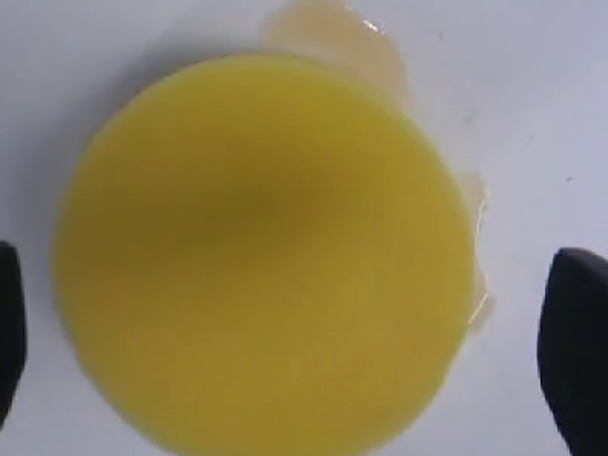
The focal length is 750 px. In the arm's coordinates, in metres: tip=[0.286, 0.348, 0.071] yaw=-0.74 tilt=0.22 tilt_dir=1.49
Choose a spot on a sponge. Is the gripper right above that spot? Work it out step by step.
Sponge: pixel (266, 257)
Going straight down, the gripper lands at: (308, 233)
Error right in the image ~ -0.009 m
Error up in the image ~ -0.006 m
Image right, in the arm's axes = (cos(yaw), sin(yaw)) = (cos(-0.74), sin(-0.74)) = (0.738, -0.674)
Image up, in the arm's axes = (-sin(yaw), cos(yaw)) = (0.674, 0.738)
Move = error right * image right + error up * image up = -0.009 * (0.738, -0.674) + (-0.006) * (0.674, 0.738) = (-0.011, 0.002) m
Target = tip + move = (0.286, 0.348) + (-0.011, 0.002) = (0.275, 0.350) m
Distance to move = sqrt((-0.011)**2 + 0.002**2) = 0.011 m
Lined up (within 0.02 m)? 0.011 < 0.02, so yes
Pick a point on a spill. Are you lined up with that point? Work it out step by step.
Spill: pixel (335, 37)
Going straight down, the gripper lands at: (308, 233)
Error right in the image ~ 0.003 m
Error up in the image ~ 0.043 m
Image right, in the arm's axes = (cos(yaw), sin(yaw)) = (cos(-0.74), sin(-0.74)) = (0.738, -0.674)
Image up, in the arm's axes = (-sin(yaw), cos(yaw)) = (0.674, 0.738)
Move = error right * image right + error up * image up = 0.003 * (0.738, -0.674) + 0.043 * (0.674, 0.738) = (0.031, 0.030) m
Target = tip + move = (0.286, 0.348) + (0.031, 0.030) = (0.317, 0.378) m
Distance to move = sqrt(0.031**2 + 0.030**2) = 0.043 m
Lined up (within 0.02 m)? 0.043 >= 0.02, so no
